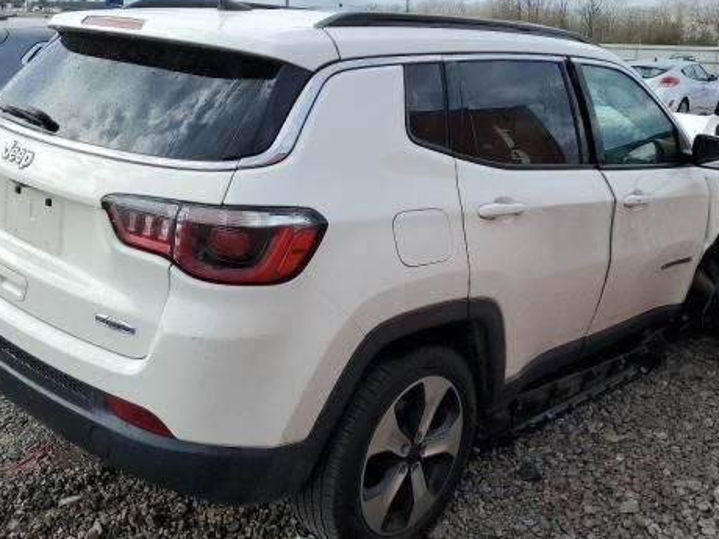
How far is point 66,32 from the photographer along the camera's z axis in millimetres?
2814

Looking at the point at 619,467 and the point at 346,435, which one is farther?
the point at 619,467

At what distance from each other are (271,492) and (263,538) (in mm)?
684

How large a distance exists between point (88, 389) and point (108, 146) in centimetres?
72

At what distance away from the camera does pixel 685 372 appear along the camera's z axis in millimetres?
4362

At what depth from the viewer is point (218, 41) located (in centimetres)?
227

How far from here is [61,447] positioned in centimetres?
333

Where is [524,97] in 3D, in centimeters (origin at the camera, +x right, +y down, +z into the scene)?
(65, -68, 307)

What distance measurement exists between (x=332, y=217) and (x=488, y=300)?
797 mm

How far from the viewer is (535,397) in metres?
3.43

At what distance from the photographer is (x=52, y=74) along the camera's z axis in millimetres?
2733

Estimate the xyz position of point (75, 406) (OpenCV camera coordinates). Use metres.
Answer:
(-0.83, 0.40, 2.31)

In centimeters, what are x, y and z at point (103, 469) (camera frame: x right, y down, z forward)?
(-103, 81, 318)

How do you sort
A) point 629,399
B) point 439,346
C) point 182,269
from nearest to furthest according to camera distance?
point 182,269 → point 439,346 → point 629,399

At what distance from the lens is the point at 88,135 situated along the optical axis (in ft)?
7.86

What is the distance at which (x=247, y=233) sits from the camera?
2029 mm

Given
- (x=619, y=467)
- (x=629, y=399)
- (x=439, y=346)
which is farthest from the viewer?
(x=629, y=399)

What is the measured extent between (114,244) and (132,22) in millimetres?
818

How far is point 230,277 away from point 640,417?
259 centimetres

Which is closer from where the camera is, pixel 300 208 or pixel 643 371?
pixel 300 208

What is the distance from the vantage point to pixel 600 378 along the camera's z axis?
12.8 ft

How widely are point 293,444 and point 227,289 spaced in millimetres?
498

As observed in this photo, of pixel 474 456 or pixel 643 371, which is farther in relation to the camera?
pixel 643 371
